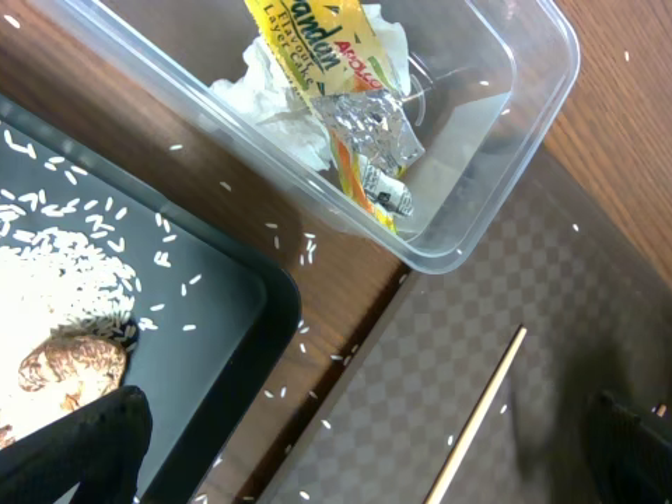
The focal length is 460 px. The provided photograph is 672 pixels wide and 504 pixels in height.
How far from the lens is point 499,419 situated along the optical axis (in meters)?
0.317

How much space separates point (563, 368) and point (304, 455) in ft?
0.670

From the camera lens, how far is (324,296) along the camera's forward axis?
0.271 m

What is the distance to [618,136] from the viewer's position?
1.118 ft

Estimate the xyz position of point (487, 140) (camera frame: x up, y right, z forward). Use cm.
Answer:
(5.5, 7.5, 21.8)

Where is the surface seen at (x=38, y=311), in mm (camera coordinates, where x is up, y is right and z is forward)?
(-28, -139, 222)

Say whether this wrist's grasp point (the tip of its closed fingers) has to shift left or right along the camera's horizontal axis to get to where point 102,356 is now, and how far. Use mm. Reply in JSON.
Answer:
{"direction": "left", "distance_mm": 112}

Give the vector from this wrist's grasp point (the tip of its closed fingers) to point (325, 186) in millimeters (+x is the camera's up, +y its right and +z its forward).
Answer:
(57, -10, 68)

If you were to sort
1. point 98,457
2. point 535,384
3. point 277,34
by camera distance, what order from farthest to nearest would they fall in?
point 535,384
point 277,34
point 98,457

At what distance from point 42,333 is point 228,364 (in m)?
0.088

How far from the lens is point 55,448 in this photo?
70 millimetres

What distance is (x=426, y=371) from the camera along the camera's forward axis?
0.294m

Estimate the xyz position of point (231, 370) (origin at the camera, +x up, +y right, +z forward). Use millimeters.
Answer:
(-64, -56, 251)

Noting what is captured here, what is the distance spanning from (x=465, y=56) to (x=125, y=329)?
0.748 ft

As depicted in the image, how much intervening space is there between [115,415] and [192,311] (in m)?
0.163

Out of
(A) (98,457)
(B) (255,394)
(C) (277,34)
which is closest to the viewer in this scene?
(A) (98,457)

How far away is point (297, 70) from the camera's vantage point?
0.720 feet

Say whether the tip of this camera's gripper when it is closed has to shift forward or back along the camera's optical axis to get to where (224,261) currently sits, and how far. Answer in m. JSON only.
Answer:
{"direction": "forward", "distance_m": 0.154}

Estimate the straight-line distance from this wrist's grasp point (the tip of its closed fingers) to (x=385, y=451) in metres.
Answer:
0.217

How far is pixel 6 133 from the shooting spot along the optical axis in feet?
0.700

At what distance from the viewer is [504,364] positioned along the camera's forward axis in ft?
1.028

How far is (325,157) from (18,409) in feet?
0.601

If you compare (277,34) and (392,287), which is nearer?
(277,34)

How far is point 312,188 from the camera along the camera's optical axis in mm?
164

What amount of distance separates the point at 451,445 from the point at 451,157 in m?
0.196

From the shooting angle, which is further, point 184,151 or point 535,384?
point 535,384

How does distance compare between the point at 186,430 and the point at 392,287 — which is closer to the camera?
the point at 186,430
